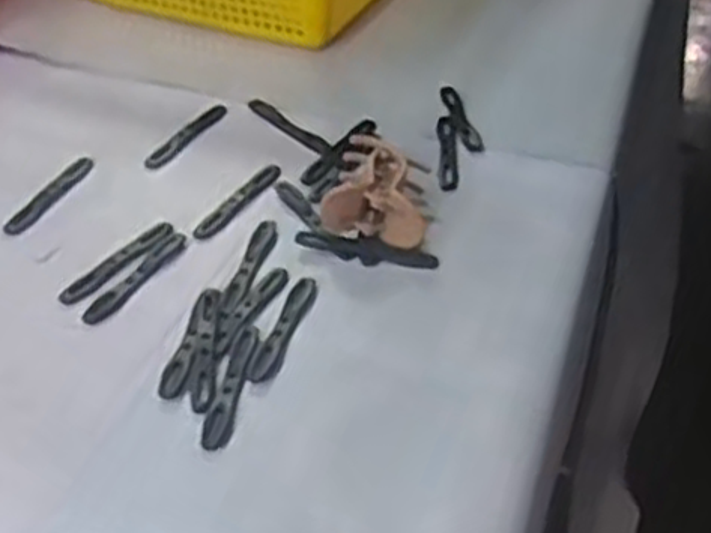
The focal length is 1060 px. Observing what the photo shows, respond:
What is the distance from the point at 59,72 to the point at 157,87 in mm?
63

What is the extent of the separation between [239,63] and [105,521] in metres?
0.34

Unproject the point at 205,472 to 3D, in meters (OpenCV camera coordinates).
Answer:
(-0.057, 0.079, 0.407)

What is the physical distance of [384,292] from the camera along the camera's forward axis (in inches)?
19.27

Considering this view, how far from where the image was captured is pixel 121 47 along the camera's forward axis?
67.6 centimetres

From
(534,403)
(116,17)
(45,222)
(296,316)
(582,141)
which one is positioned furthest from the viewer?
(116,17)

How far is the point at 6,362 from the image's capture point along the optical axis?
45.7 centimetres

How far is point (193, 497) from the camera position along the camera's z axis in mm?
397

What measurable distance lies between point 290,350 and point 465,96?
0.24m

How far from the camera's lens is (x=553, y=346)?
0.46 metres

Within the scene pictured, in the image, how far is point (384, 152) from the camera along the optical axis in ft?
1.76

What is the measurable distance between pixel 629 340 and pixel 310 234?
0.76 m

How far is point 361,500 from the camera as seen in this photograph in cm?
39.7

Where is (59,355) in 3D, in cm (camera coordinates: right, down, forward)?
(-12.7, 3.8, 46.0)

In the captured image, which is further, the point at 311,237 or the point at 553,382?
the point at 311,237

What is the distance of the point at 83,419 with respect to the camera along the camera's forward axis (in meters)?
0.43

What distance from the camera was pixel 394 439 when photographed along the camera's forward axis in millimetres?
421

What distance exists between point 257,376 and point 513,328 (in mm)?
116

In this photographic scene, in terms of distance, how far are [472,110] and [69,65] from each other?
250 mm

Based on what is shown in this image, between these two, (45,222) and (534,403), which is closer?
(534,403)

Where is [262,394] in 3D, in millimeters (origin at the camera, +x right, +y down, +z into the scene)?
(-38, 53, 440)

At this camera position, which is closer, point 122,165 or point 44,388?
point 44,388

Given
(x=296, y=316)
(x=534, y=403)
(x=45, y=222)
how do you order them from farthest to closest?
(x=45, y=222), (x=296, y=316), (x=534, y=403)
